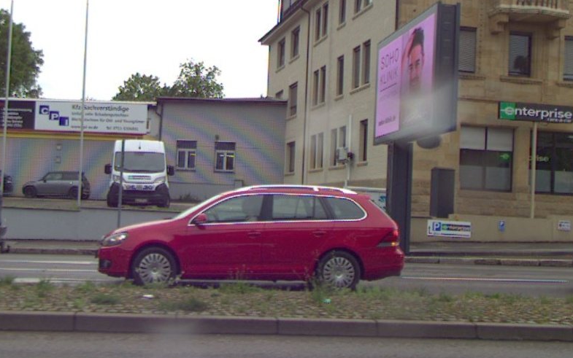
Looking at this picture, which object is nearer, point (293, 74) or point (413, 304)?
point (413, 304)

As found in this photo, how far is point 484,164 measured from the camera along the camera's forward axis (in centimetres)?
2962

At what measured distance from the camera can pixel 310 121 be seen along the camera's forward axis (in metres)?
37.8

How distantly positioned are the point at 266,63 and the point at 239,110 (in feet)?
18.3

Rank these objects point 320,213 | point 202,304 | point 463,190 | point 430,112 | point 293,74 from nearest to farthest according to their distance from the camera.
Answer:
1. point 202,304
2. point 320,213
3. point 430,112
4. point 463,190
5. point 293,74

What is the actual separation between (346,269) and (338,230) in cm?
53

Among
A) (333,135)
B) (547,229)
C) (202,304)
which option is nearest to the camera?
(202,304)

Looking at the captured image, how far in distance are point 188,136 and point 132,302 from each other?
120ft

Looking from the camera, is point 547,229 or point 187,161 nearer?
point 547,229

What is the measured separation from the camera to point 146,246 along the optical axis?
32.0ft

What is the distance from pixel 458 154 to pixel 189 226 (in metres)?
27.7

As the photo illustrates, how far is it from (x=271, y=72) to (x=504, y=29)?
18927mm

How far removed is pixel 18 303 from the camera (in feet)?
22.8

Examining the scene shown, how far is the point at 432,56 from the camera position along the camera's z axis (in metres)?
17.8

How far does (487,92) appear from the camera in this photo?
2923 centimetres

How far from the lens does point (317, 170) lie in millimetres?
36412

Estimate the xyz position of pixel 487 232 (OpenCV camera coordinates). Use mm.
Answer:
(6617, 1755, 25341)

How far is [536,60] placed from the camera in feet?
98.2

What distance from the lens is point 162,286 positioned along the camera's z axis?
8.23 metres

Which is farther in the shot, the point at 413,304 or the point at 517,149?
the point at 517,149

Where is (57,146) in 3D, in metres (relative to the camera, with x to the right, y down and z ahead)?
(-12.58, -1.68, 38.13)

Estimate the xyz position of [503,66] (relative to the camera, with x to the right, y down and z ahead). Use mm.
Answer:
(8351, -4216, 29664)

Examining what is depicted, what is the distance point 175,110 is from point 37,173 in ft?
33.6
